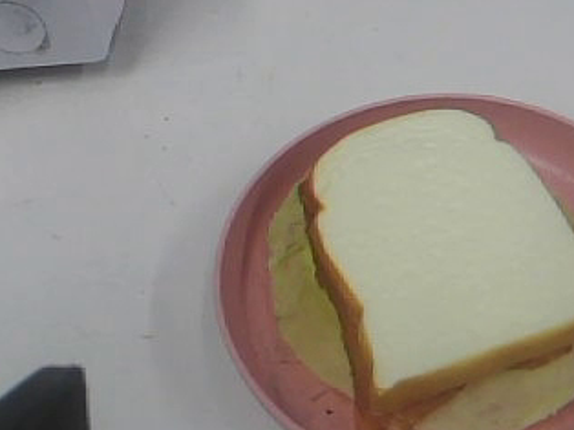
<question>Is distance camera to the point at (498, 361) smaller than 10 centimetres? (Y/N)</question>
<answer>N</answer>
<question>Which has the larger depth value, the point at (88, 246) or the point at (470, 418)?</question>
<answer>It's the point at (88, 246).</answer>
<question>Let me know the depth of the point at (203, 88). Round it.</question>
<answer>Looks like 53 centimetres.</answer>
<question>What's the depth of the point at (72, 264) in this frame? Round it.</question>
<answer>The depth is 46 centimetres.</answer>
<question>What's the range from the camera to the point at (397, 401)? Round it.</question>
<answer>Somewhere near 35 centimetres.</answer>
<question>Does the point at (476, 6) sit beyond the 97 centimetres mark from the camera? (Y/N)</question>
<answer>N</answer>
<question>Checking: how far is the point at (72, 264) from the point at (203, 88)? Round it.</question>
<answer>About 13 centimetres.</answer>
